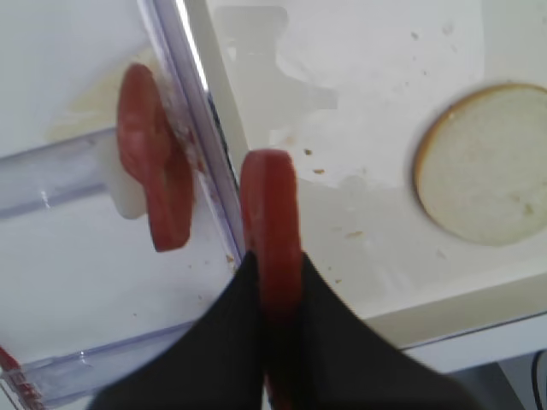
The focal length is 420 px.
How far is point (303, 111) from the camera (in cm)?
23.0
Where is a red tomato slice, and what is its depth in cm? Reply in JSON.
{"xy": [268, 175], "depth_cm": 9.5}
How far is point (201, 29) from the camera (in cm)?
21.4
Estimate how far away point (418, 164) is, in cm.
23.7
